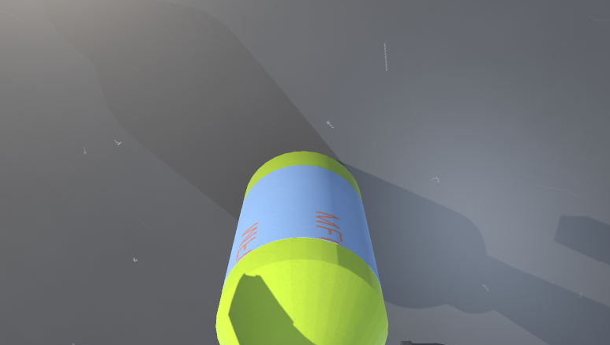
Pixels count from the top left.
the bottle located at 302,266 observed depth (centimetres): 14.4
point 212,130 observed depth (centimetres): 21.5
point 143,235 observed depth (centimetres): 23.9
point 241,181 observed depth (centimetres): 22.6
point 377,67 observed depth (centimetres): 20.3
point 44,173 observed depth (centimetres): 22.4
